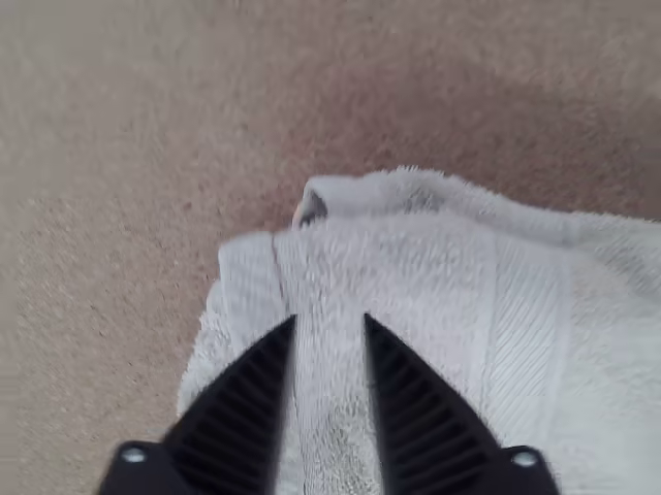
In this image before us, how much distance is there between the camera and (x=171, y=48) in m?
0.18

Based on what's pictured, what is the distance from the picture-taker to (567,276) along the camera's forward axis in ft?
0.60

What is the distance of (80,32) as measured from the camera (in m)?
0.18

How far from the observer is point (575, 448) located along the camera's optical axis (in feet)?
0.61

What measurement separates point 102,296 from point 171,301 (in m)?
0.03

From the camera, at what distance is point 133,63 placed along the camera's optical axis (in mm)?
180

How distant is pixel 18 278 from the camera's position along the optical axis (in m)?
0.18

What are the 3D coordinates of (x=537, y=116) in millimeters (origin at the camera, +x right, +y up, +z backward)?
(71, 51, -185)

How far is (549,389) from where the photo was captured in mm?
183

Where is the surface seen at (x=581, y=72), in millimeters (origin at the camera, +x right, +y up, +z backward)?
(91, 70, -183)

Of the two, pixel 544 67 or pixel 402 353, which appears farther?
pixel 544 67

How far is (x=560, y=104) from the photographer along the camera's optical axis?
184mm

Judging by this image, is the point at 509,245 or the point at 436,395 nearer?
the point at 436,395

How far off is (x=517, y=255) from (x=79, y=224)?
15.2cm

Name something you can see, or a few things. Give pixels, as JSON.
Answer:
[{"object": "terry towel", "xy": [413, 268]}]

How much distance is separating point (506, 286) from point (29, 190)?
17.4 cm

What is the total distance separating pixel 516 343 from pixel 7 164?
0.20 meters

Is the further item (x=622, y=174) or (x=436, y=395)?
(x=622, y=174)
